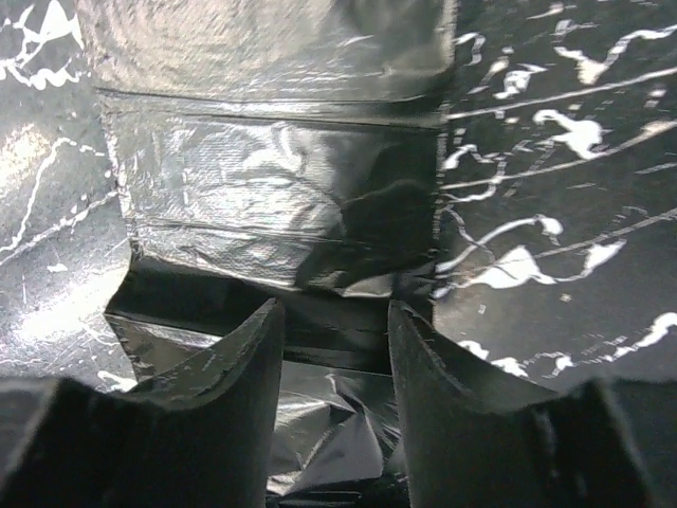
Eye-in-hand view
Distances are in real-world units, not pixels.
The vector from the point at (76, 257) to the point at (327, 72) has a length of 0.13 m.
Taking the point at (327, 72) as the reference, the point at (139, 183) is farther away by 0.02 m.
From the lens, the point at (67, 294) is about 0.18 m away.
The camera is separated from the point at (252, 466) by 0.09 m.
Measured from the camera, the point at (339, 304) sits behind the point at (370, 91) by 0.03 m.
Looking through the camera, the point at (76, 257) is about 0.17 m away.
